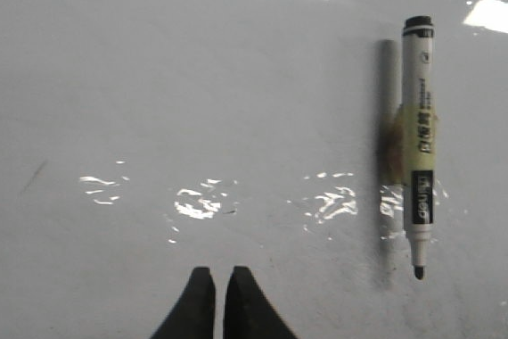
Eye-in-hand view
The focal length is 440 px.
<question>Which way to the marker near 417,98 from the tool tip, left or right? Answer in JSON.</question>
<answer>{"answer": "right"}</answer>
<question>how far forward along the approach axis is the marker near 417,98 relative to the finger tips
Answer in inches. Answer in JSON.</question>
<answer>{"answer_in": 5.1}</answer>
